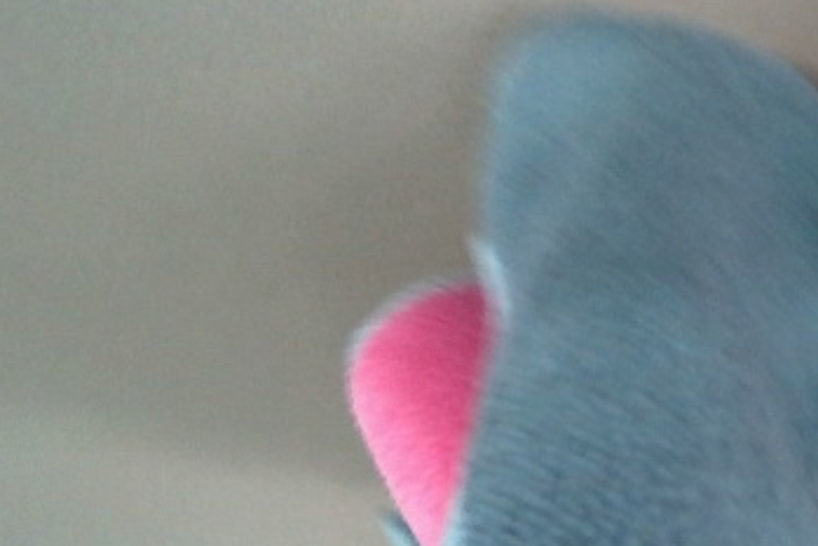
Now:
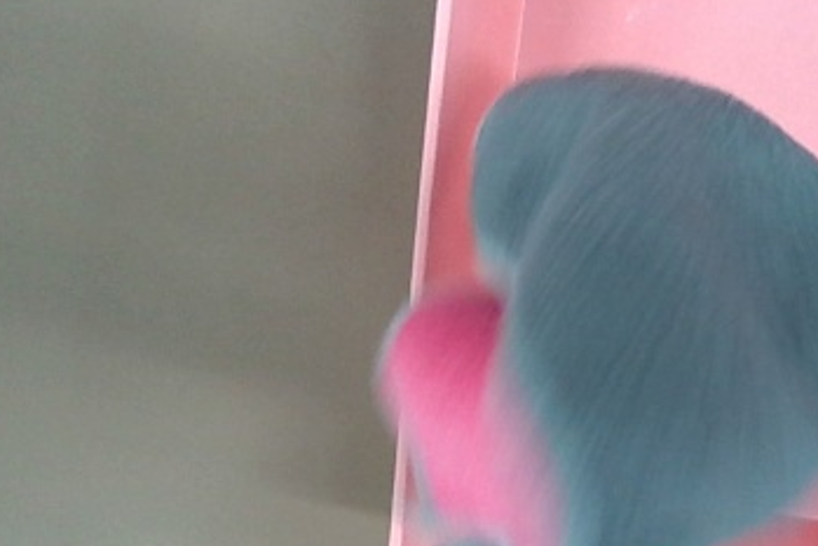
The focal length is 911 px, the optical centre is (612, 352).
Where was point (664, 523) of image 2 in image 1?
moved
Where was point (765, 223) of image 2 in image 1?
moved
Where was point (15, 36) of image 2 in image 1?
[344, 340]
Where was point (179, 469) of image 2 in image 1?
out of view
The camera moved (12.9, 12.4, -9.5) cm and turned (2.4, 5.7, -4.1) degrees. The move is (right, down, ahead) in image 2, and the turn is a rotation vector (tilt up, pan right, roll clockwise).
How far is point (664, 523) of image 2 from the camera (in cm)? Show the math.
In image 1: it moved, so can't triangulate
Depth ≈ 14.4 cm
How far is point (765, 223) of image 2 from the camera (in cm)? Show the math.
In image 1: it moved, so can't triangulate
Depth ≈ 16.5 cm
